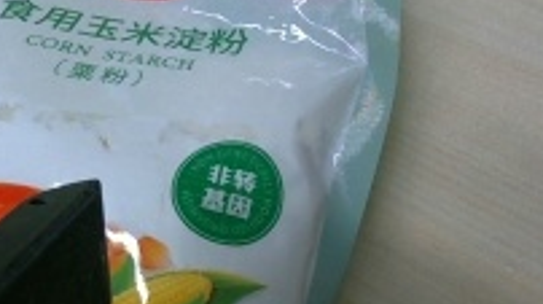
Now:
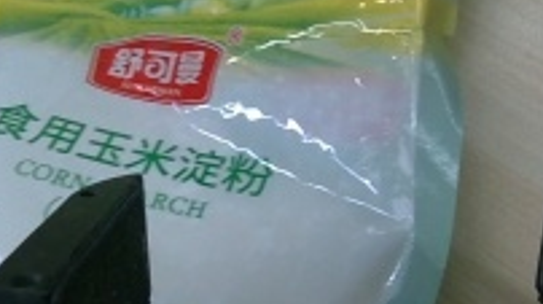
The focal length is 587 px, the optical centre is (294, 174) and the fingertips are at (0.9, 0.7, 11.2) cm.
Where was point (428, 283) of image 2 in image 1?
[382, 109]
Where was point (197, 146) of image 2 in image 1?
[182, 25]
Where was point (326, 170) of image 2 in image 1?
[294, 26]
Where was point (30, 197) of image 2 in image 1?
[42, 58]
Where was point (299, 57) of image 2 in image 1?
out of view
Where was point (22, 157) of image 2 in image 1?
[30, 33]
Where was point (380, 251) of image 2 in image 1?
[343, 80]
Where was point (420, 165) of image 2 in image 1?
[368, 21]
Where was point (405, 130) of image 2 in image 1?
out of view
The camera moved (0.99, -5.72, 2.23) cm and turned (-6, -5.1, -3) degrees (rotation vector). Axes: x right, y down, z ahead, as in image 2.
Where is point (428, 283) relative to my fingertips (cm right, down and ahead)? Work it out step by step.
Same point in image 1: (382, 109)
Lens distortion: small
With the camera's turn undone = (382, 109) rotated by (6, 5.1, 3) degrees = (443, 50)
Parallax in y = 50 - 283 = -233 px
Pixels from centre = 50 - 174 = -124 px
Depth = (focal length · move down - pixels from centre · move ahead) / parallax = (587 · (-5.72) - (-124) · 2.23) / (-233) = (-3357.64 - (-276.52)) / (-233) = -3081.12 / (-233) = 13.2 cm
Right of the camera = (x - centre x) · depth / focal length = (428 - 294) · 13.2 / 587 = 3.0 cm
Down from the camera = (y - centre y) · depth / focal length = (283 - 174) · 13.2 / 587 = 2.5 cm
From the fingertips = (right, down, depth) - fingertips = (3.0, 2.5, 13.2) - (0.9, 0.7, 11.2) = (2.1, 1.8, 2.0) cm
Between the fingers? no
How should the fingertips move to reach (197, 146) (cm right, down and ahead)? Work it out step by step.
Same point in image 1: (182, 25)
Lens distortion: small
With the camera's turn undone = (182, 25) rotated by (6, 5.1, 3) degrees = (242, -45)
Parallax in y = -45 - 146 = -191 px
Pixels from centre = -45 - 174 = -219 px
Depth = (focal length · move down - pixels from centre · move ahead) / parallax = (587 · (-5.72) - (-219) · 2.23) / (-191) = (-3357.64 - (-488.37)) / (-191) = -2869.27 / (-191) = 15.0 cm
Right of the camera = (x - centre x) · depth / focal length = (197 - 294) · 15.0 / 587 = -2.5 cm
Down from the camera = (y - centre y) · depth / focal length = (146 - 174) · 15.0 / 587 = -0.7 cm
From the fingertips = (right, down, depth) - fingertips = (-2.5, -0.7, 15.0) - (0.9, 0.7, 11.2) = (-3.4, -1.4, 3.8) cm
Between the fingers? no
